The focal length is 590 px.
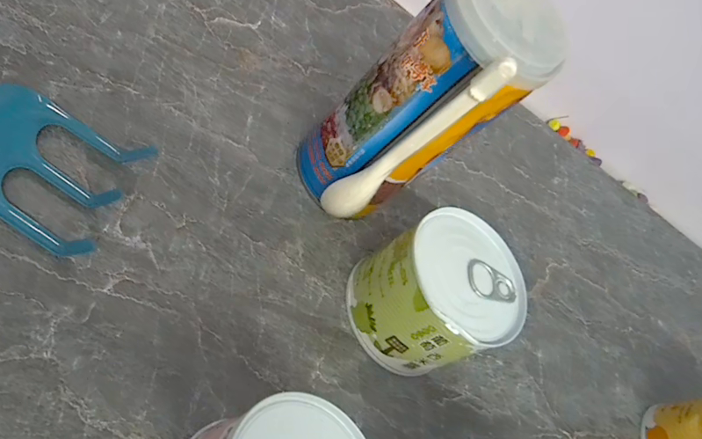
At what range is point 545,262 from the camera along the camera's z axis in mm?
501

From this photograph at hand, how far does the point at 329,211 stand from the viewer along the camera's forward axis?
1.243 ft

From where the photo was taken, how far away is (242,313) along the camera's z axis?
0.326 meters

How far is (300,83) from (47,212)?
21.1 centimetres

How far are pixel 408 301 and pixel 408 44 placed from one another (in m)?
0.123

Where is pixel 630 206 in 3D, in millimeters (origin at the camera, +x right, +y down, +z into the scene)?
(229, -8, 602)

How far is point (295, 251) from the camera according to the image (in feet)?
1.202

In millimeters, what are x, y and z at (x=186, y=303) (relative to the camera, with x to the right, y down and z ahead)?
(-88, 43, 307)

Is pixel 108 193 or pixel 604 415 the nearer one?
pixel 108 193

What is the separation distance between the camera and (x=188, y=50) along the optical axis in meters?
0.382

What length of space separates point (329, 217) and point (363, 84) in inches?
3.40

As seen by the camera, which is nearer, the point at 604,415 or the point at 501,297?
the point at 501,297

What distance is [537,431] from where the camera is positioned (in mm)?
421

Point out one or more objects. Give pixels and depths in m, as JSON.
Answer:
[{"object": "blue hand fork", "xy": [10, 150], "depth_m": 0.272}]

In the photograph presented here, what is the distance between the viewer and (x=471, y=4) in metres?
0.298

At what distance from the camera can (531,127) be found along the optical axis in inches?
22.43

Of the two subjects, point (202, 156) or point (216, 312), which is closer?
point (216, 312)

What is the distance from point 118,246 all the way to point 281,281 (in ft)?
0.327
